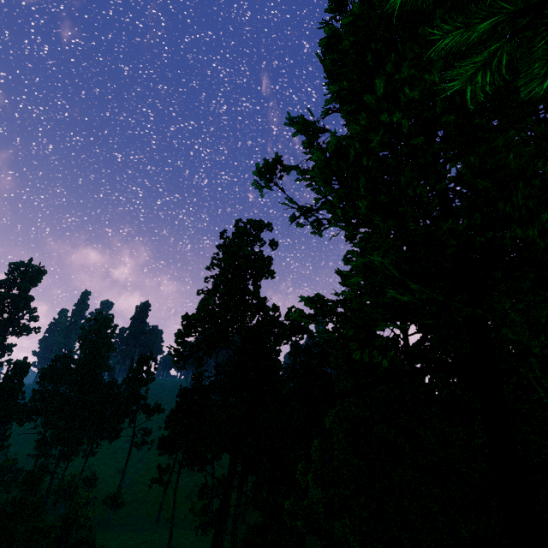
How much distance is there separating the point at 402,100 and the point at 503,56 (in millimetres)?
4207

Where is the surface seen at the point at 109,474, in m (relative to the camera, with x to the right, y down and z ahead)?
(-41.88, 51.02, 69.62)

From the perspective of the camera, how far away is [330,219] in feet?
29.0

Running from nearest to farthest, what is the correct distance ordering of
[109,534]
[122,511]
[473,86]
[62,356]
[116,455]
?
[473,86]
[109,534]
[122,511]
[62,356]
[116,455]

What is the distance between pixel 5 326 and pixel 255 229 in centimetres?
7919

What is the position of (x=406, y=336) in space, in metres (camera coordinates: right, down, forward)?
(8.31, 3.90, 17.20)

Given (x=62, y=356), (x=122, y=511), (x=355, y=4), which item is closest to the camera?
(x=355, y=4)

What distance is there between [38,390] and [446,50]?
277 feet

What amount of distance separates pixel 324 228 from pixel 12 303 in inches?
4068

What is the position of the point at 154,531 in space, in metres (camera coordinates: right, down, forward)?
(-21.32, 45.93, 48.91)

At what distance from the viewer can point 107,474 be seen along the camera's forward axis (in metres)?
69.4

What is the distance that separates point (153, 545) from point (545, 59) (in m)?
65.1

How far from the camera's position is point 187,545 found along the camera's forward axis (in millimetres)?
44375

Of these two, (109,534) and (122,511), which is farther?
(122,511)

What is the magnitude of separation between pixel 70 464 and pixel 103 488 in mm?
17542

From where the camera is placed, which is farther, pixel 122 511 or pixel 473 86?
pixel 122 511

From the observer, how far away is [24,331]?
258 feet

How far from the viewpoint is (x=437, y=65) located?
180 inches

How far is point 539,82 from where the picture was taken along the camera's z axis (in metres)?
1.48

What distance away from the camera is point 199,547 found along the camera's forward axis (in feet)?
145

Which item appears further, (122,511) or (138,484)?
(138,484)

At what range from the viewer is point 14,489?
59.2 m

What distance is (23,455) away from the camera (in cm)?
7588
